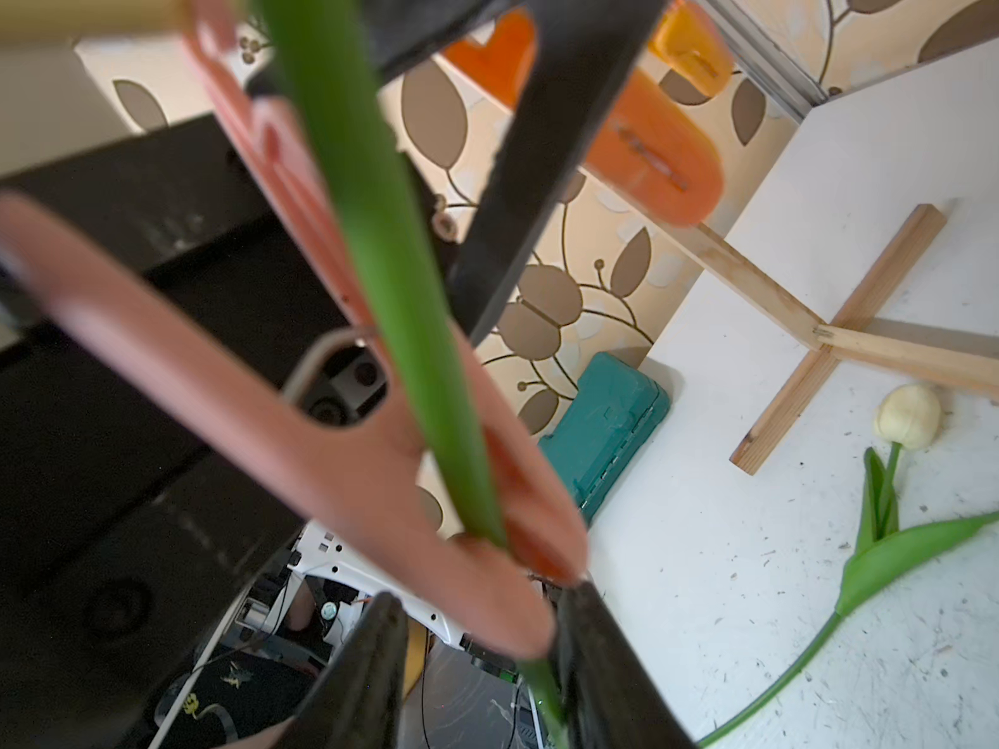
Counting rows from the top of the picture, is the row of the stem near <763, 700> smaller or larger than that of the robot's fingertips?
larger

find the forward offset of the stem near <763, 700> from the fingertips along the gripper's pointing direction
~12.1 centimetres

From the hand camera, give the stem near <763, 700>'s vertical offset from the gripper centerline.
down 26.0 centimetres

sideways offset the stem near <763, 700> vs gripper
right 21.4 centimetres

